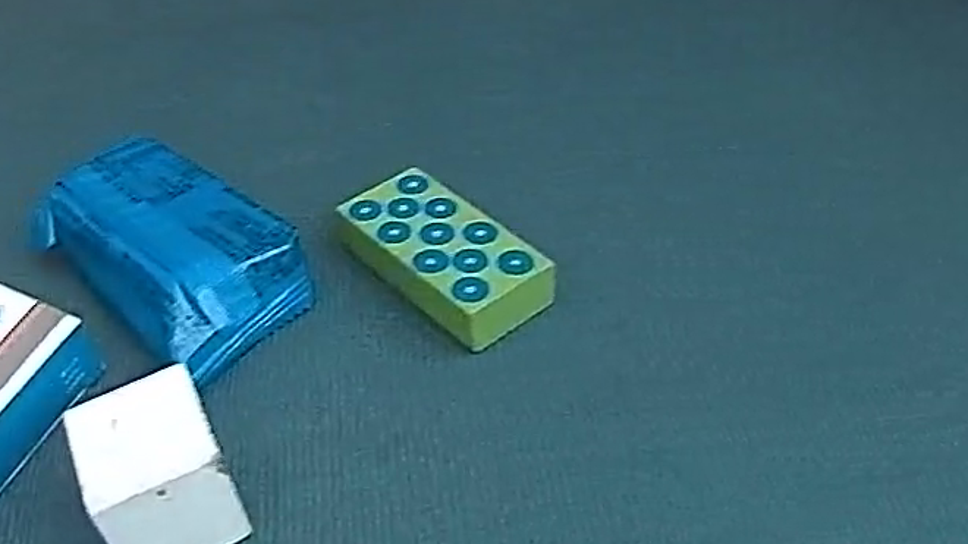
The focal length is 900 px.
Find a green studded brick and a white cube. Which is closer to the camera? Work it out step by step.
Green studded brick: at (414, 232), depth ≈ 24.1 cm
White cube: at (154, 477), depth ≈ 16.5 cm
Depths: 16.5 < 24.1
Answer: white cube
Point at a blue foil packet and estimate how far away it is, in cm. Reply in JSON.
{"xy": [194, 266], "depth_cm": 21.7}
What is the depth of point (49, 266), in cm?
25.0
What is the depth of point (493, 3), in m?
0.38
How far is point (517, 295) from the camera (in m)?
0.23
